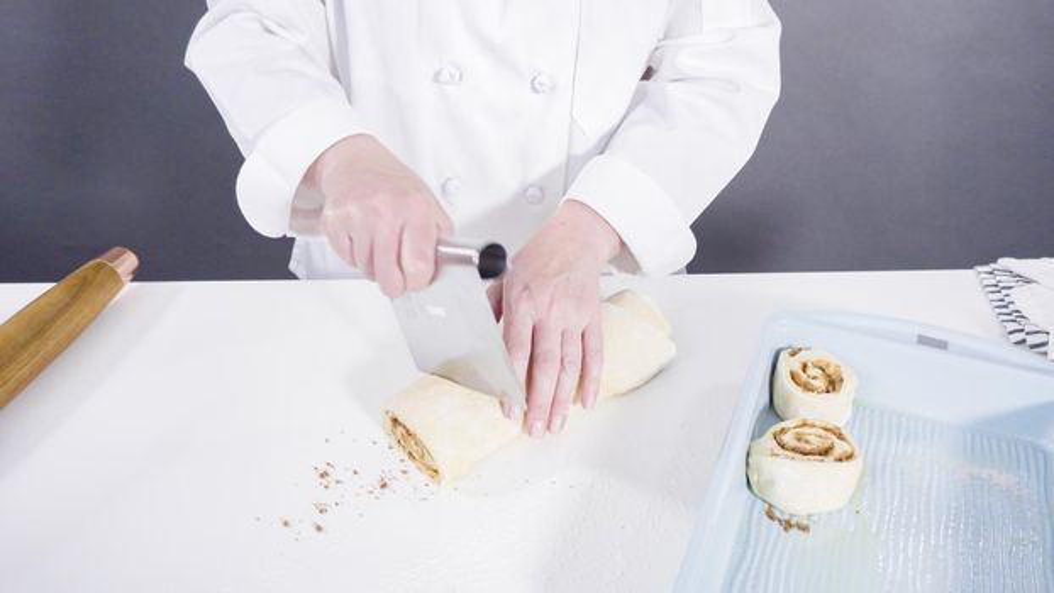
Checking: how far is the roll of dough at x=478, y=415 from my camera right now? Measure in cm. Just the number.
102
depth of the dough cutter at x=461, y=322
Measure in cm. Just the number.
98
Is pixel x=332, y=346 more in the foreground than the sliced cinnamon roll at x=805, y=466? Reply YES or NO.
NO
